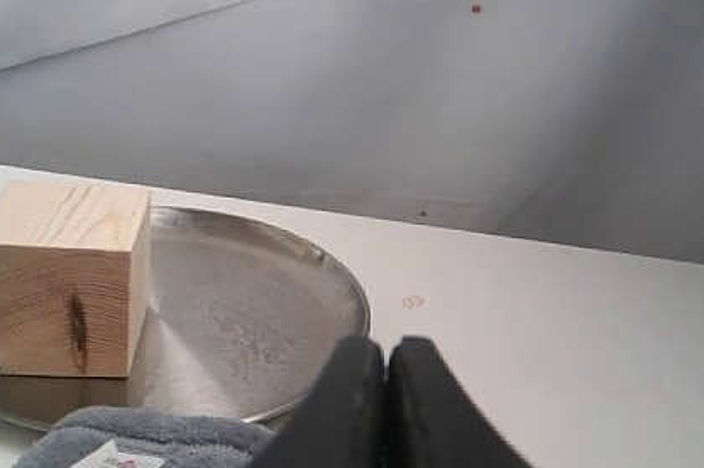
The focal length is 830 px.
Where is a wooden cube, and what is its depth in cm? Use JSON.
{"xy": [58, 254], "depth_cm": 43.2}
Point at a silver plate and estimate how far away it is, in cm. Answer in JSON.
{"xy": [253, 304], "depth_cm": 55.6}
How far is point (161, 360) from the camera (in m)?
0.486
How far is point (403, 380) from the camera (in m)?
0.100
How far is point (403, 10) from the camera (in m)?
0.963
